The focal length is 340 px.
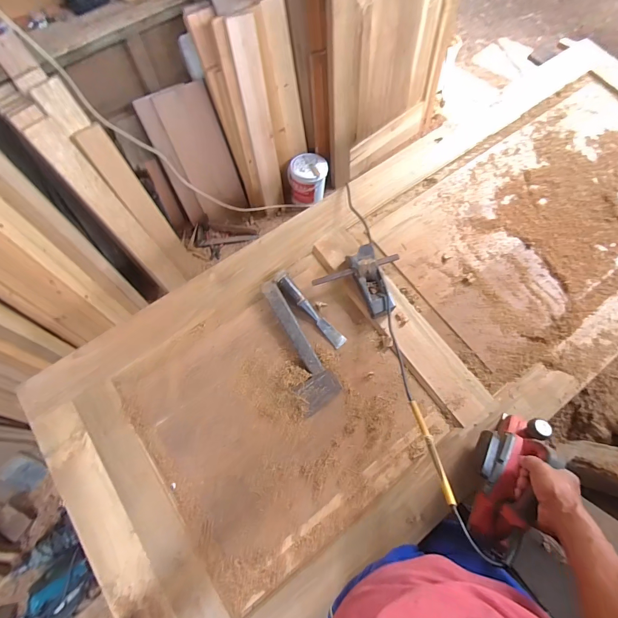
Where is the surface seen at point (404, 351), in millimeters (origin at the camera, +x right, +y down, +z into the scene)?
(236, 106, 836)

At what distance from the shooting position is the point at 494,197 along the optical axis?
3.246 feet

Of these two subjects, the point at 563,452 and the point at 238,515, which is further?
the point at 563,452

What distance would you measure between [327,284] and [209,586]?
0.691 metres

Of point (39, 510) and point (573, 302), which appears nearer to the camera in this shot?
point (573, 302)

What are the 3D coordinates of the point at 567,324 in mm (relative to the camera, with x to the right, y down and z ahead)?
(660, 40, 861)

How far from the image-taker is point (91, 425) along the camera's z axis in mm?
738

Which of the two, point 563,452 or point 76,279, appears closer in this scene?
point 563,452

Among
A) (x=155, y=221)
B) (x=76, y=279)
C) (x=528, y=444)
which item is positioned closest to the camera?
(x=528, y=444)

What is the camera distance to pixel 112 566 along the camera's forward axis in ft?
2.146

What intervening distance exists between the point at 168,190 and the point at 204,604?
1597mm

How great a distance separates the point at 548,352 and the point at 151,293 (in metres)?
1.476

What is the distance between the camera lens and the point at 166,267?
1.449m

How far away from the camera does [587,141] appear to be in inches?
41.60

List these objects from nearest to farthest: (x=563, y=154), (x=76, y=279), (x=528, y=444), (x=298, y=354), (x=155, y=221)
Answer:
(x=528, y=444) → (x=298, y=354) → (x=563, y=154) → (x=76, y=279) → (x=155, y=221)

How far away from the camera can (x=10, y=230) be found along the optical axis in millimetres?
1012

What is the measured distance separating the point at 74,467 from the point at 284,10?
164.9 cm

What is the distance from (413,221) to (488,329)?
35.2 centimetres

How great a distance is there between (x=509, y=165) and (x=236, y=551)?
4.071ft

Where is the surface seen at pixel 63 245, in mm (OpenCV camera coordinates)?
(-837, -217, 1150)

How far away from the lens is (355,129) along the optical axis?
1.631 m

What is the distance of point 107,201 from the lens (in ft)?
3.949

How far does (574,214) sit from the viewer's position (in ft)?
3.178
